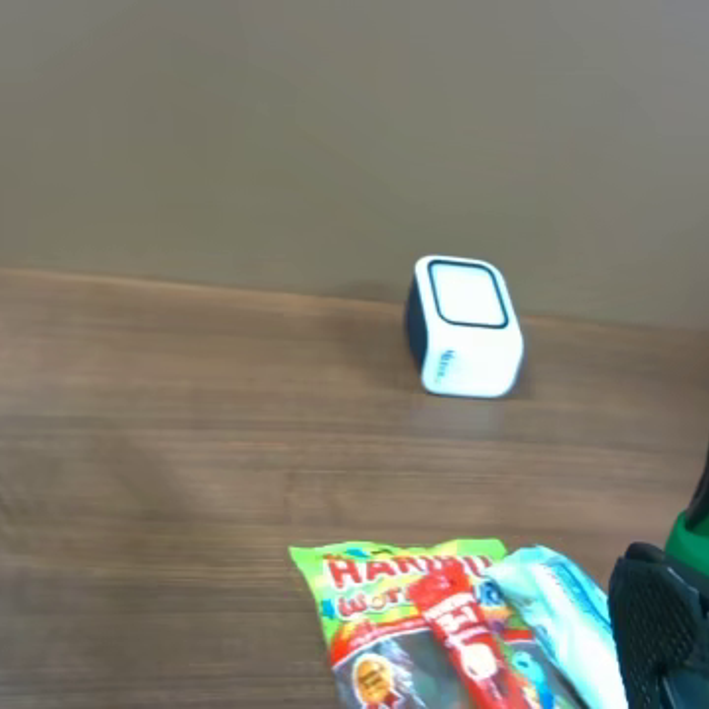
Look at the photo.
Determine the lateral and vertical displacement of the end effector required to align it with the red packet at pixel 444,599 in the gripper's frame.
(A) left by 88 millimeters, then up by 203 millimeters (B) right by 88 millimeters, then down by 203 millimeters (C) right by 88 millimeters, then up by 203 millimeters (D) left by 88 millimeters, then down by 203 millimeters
(B) right by 88 millimeters, then down by 203 millimeters
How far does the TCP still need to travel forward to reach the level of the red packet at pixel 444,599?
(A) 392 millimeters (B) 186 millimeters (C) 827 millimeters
(B) 186 millimeters
